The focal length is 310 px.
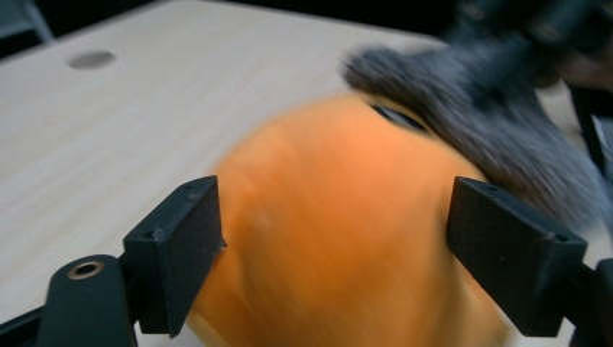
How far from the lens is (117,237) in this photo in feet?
0.648

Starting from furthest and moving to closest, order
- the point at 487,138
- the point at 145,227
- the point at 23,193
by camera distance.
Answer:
the point at 23,193, the point at 487,138, the point at 145,227

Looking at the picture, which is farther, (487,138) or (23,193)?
(23,193)

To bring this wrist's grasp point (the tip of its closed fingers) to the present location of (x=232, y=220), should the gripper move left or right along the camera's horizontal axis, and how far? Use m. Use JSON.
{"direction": "left", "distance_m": 0.033}

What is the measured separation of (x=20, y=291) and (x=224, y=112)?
19.4 cm

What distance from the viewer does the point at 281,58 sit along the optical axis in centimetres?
38.0

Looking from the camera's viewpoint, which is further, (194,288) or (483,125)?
(483,125)

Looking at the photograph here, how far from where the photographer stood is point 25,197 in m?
0.221

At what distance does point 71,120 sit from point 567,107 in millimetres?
479

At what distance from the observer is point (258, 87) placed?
0.331 metres

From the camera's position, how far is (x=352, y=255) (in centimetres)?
10.1

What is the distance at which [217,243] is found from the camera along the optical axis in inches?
3.63

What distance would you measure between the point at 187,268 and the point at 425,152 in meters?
0.091

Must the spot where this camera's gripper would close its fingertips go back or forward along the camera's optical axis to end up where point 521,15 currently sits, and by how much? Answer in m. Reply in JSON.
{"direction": "forward", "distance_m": 0.036}

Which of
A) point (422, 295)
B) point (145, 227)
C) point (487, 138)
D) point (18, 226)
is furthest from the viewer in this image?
point (18, 226)

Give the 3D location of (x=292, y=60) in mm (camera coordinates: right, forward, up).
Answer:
(-17, 378, 137)

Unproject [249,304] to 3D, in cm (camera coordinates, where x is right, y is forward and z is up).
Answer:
(-1.6, 9.0, -3.8)

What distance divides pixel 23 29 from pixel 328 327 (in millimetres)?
2228

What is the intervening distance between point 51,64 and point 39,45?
6.003 feet

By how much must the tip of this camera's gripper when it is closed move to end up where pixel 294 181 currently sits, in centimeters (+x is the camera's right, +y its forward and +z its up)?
(-1.4, 0.1, 0.5)

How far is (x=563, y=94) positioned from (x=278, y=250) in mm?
377

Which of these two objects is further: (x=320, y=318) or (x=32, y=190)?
(x=32, y=190)

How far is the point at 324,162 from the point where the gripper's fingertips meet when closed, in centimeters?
1.2

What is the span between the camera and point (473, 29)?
0.465 ft

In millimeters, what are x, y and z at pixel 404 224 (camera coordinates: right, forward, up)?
(29, 95, -15)

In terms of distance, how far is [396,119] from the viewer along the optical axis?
12.7cm

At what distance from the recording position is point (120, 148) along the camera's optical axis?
0.852 ft
